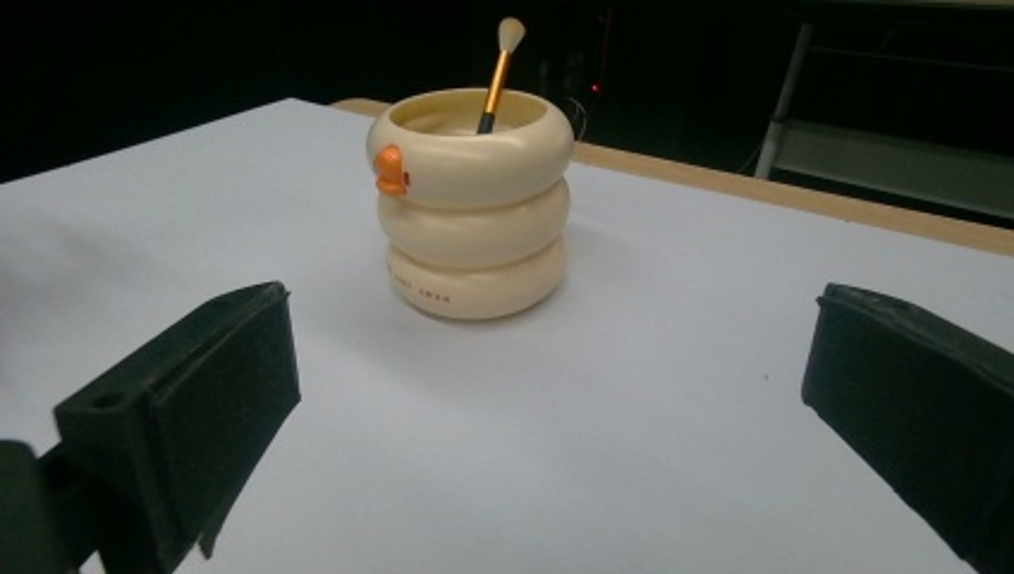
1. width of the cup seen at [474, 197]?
Approximately 9.3 centimeters.
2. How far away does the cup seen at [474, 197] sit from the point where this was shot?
The camera is 22.8 centimeters from the cup seen at [474, 197].
